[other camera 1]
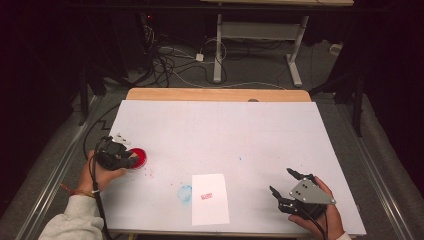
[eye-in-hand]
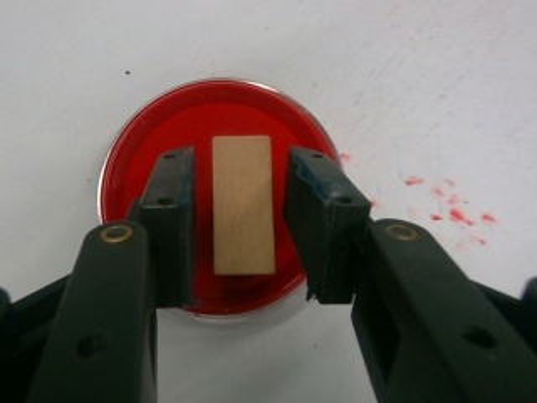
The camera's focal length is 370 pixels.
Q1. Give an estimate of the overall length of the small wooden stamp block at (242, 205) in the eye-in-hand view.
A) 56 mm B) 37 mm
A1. B)

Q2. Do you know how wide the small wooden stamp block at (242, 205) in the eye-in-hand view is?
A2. 16 mm

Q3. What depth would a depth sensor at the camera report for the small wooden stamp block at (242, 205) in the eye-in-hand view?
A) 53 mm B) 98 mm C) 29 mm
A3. B)

